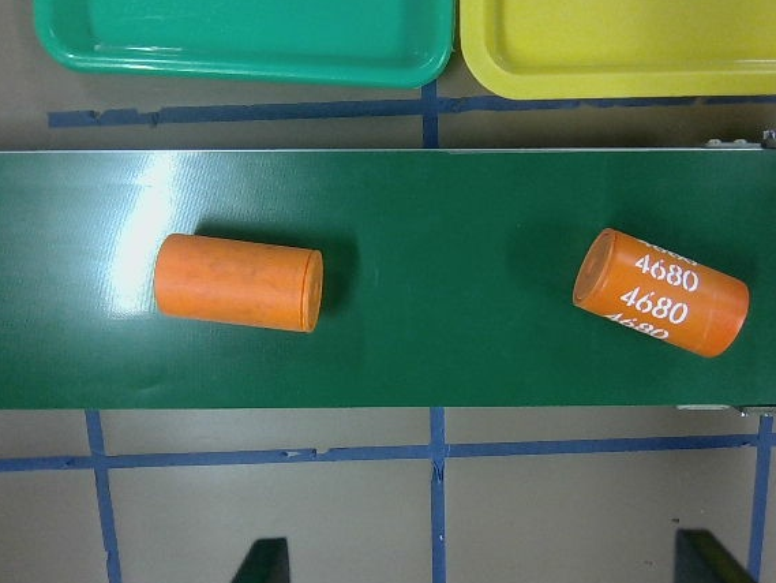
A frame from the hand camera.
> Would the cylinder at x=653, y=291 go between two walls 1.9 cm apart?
no
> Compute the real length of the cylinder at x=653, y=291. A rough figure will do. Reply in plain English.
Along its longest axis, the cylinder at x=653, y=291 measures 9 cm.
